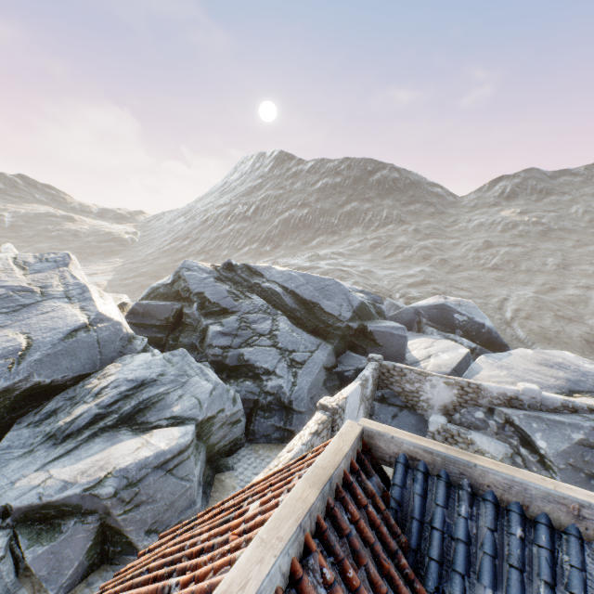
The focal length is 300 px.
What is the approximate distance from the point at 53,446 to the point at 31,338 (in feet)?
14.0

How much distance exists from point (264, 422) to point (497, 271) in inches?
2173

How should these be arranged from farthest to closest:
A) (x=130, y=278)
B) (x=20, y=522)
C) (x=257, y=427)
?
(x=130, y=278) > (x=257, y=427) > (x=20, y=522)

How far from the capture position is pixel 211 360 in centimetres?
1416

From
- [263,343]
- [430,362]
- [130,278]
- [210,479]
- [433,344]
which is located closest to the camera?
[210,479]

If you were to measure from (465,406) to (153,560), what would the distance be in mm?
13626

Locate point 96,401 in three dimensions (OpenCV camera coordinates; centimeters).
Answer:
(-672, 349, 994)

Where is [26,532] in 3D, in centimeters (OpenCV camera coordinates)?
(-628, 546, 689)

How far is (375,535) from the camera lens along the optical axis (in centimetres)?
250

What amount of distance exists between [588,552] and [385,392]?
12760mm

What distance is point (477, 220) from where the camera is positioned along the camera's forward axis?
7712cm

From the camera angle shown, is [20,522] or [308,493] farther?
[20,522]

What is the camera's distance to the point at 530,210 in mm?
78188

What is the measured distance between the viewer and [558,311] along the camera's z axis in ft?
124

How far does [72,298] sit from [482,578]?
53.2 feet

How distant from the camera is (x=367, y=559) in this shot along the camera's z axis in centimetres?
222

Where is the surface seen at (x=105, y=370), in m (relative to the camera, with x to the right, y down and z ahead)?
(-7.52, 2.90, 11.66)

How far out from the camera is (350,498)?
257 cm

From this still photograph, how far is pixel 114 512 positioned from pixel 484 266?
204 ft

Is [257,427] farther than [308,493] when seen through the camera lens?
Yes

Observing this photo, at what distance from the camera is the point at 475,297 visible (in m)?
42.6

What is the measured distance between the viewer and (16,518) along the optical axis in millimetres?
7078

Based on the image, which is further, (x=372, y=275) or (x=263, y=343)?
(x=372, y=275)
